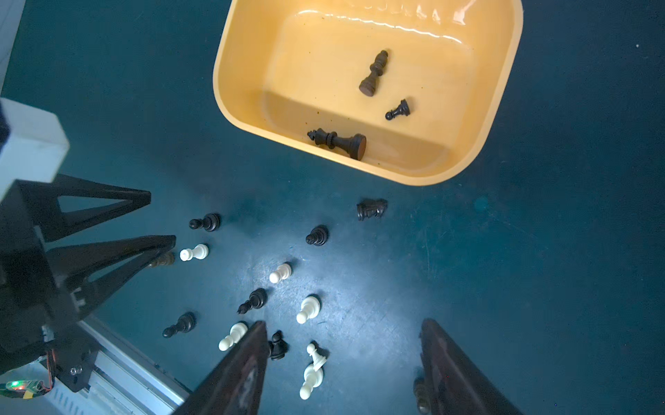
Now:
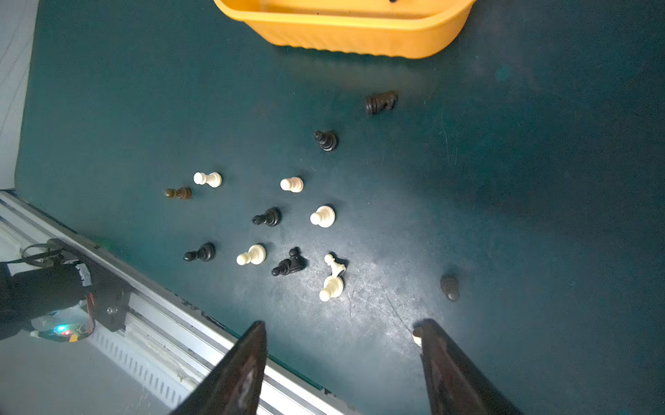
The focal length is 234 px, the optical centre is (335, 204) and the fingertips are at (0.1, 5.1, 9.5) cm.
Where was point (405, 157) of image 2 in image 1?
[389, 263]
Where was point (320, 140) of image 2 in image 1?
[311, 241]
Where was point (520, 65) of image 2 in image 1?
[496, 200]
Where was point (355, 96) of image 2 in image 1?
[348, 197]
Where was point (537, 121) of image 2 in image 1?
[507, 253]
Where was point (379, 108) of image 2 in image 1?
[369, 215]
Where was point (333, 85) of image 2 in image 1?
[327, 182]
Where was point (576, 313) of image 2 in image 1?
out of view
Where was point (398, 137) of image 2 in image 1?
[385, 243]
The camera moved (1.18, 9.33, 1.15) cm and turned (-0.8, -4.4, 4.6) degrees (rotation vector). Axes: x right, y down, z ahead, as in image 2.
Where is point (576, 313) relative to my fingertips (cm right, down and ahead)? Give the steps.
Match in image 1: out of view, so can't triangulate
Depth by eye ≈ 19.1 cm
Right of the camera ≈ 19.7 cm
Down from the camera ≈ 8.4 cm
Offset = (right, down, depth) - fingertips = (19.7, 8.4, 19.1) - (0.1, 5.1, 9.5) = (19.6, 3.3, 9.6) cm
Between the fingers? no
